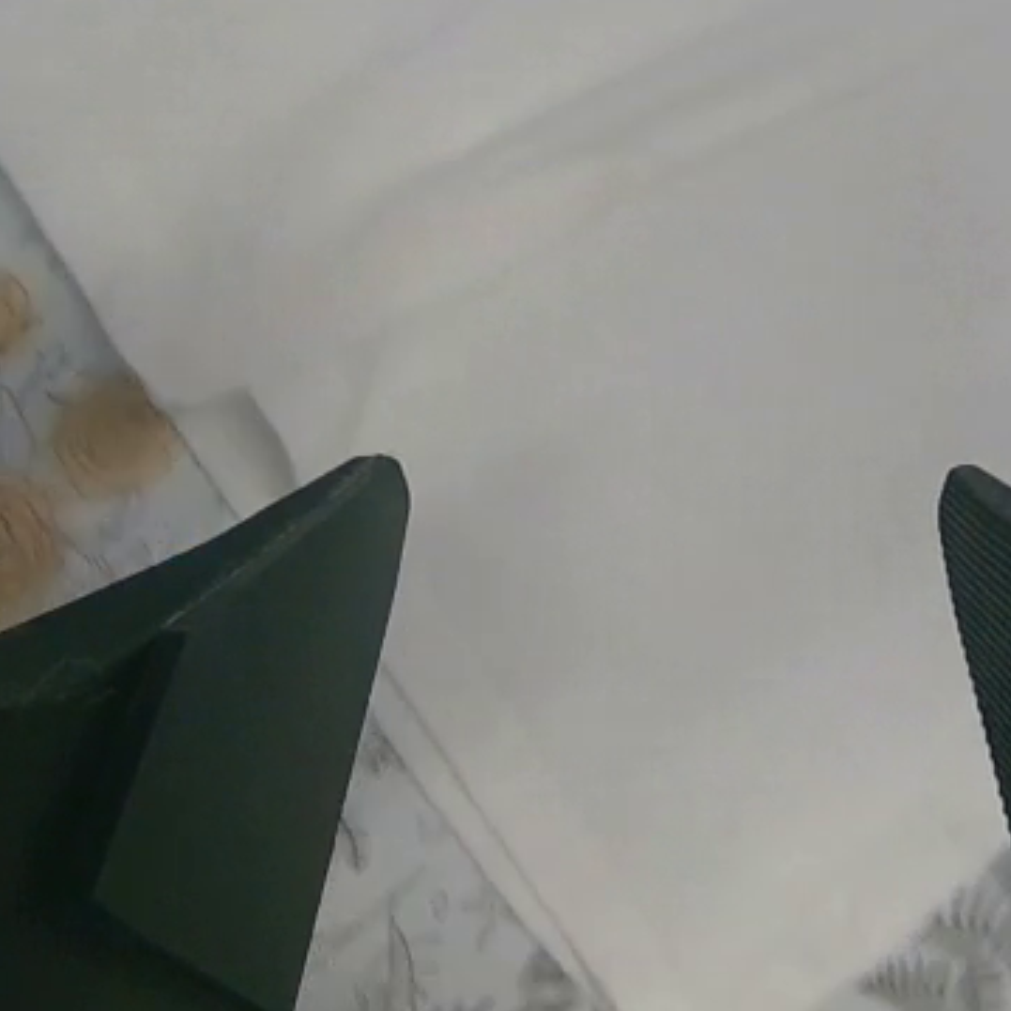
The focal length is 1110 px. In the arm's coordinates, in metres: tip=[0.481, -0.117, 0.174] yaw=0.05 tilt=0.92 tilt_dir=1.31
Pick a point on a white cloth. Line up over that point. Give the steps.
White cloth: pixel (781, 114)
Spot straight below the gripper: (456, 407)
Error right in the image ≈ 0.093 m
Error up in the image ≈ 0.082 m
Image right, in the arm's axes = (cos(yaw), sin(yaw)) = (cos(0.05), sin(0.05)) = (0.999, 0.050)
Image up, in the arm's axes = (-sin(yaw), cos(yaw)) = (-0.050, 0.999)
Move = error right × image right + error up × image up = 0.093 × (0.999, 0.050) + 0.082 × (-0.050, 0.999) = (0.089, 0.087) m
New position = tip + move = (0.481, -0.117) + (0.089, 0.087) = (0.570, -0.030) m
Distance to move = √(0.089² + 0.087²) = 0.124 m
Already lined up (within 0.02 m)? 0.124 ≥ 0.02, so no
